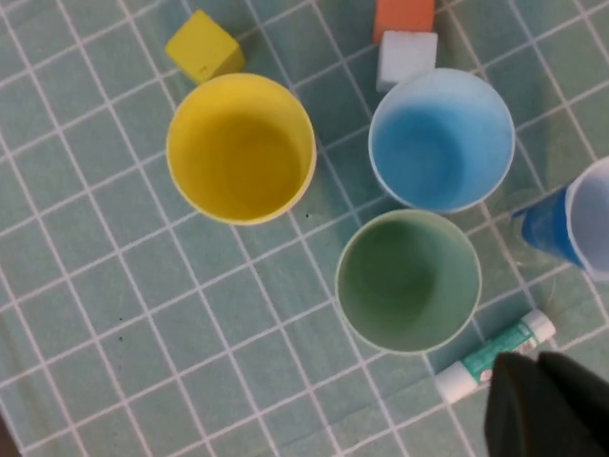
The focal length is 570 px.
Work out how far the light blue cup at 442,138 is from the camera's viewpoint.
37.3 cm

Roughly how far is the spot at pixel 353,181 from the light blue cup at 442,138 in the actual scene?
6.4 cm

I want to know how far the spot at pixel 45,187 is from the camera.
39.2 cm

Range to the green cup at 408,278?
37.5 cm

How far from the camera would you say the spot at pixel 258,174 is?
37.0 cm

How far off is the spot at pixel 232,338 from whoever took this picture?
38.6 cm

